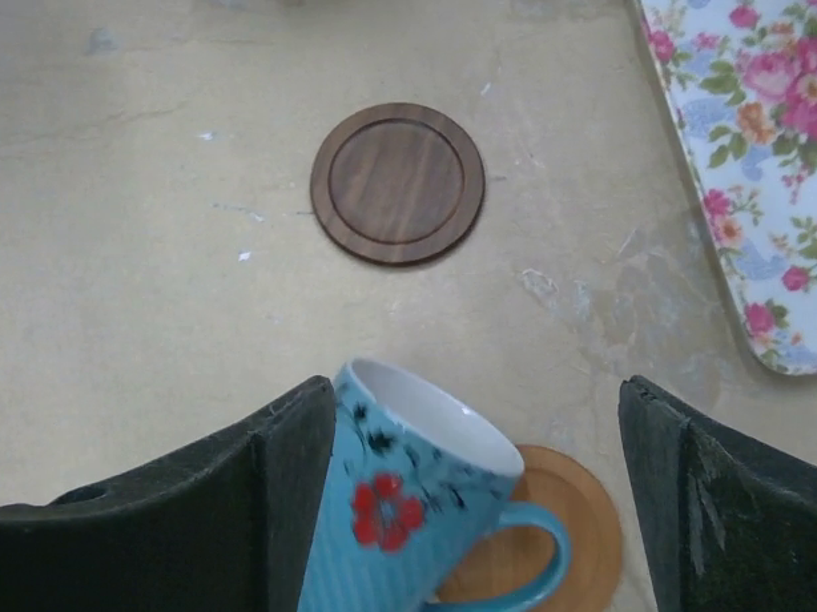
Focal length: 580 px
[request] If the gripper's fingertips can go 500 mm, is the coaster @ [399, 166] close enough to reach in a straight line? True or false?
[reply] True.
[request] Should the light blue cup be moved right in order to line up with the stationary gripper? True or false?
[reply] True.
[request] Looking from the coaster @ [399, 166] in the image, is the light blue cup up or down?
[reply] down
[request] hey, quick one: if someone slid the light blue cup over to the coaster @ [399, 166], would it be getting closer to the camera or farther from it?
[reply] farther
